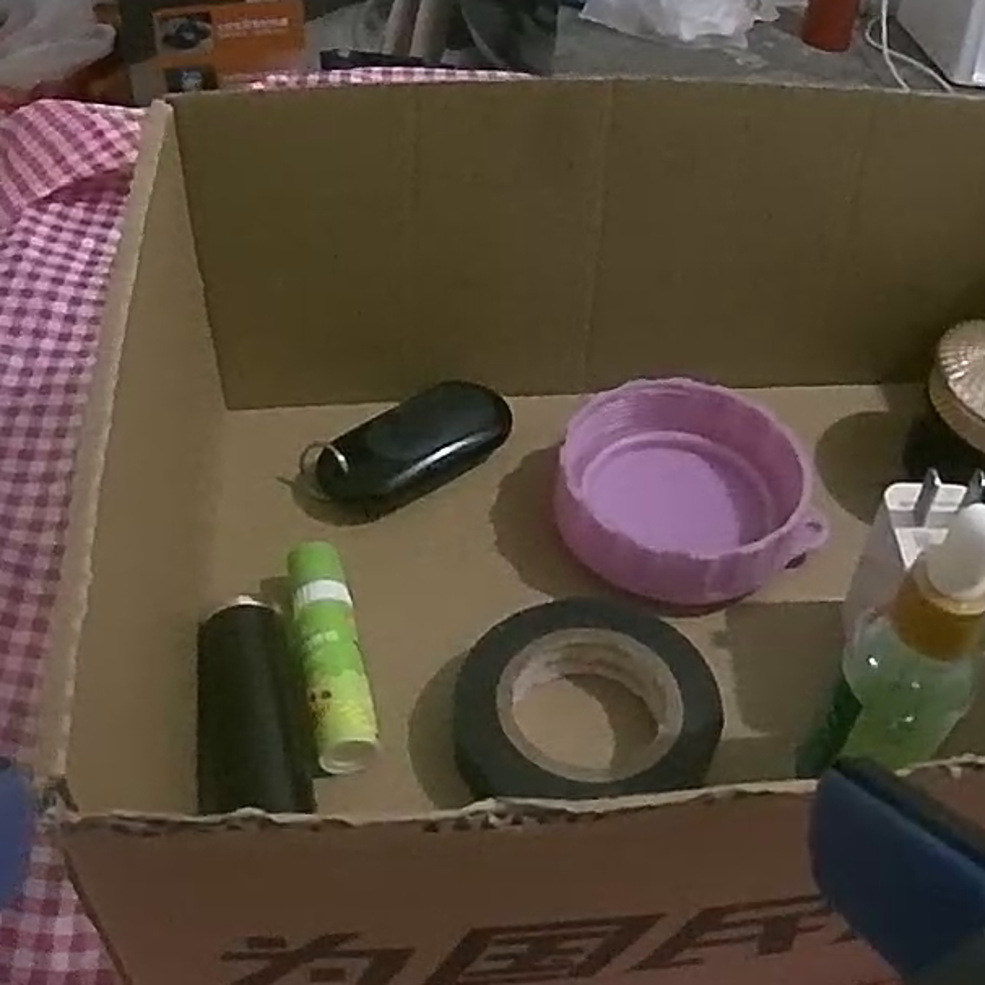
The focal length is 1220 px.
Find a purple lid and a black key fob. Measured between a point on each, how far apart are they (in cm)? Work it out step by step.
Purple lid: at (680, 499), depth ≈ 35.4 cm
Black key fob: at (412, 442), depth ≈ 36.2 cm
Gap in the image plane ≈ 8.1 cm
Depth gap = 36.2 − 35.4 = 0.8 cm
Total distance = √(gap in the image plane² + depth gap²) = √(8.1² + 0.8²) = 8.1 cm
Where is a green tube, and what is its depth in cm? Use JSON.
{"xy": [330, 654], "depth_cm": 30.4}
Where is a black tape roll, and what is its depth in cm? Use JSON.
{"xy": [590, 719], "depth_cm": 30.2}
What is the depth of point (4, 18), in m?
1.527
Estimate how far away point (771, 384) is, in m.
0.401
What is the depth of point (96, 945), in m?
0.262
